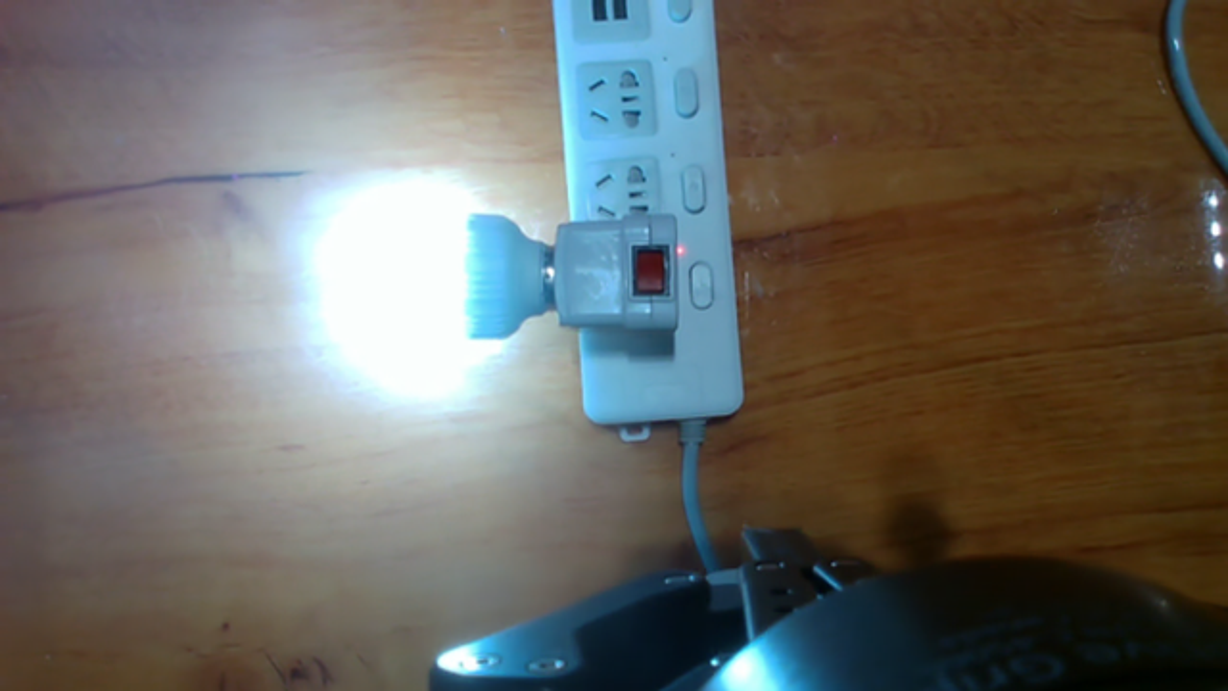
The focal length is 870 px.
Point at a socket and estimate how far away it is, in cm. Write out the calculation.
Location: (616, 95)
Edges: (578, 102), (654, 96)
Apparent size = √((654 − 578)² + (102 − 96)²) = 76 px
Real size ≈ 3.3 cm
Depth = focal length × real size / apparent size = 870 × 3.3 / 76 = 37.8 cm
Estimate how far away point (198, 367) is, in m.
0.406
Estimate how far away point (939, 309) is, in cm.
40.8
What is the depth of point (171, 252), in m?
0.409
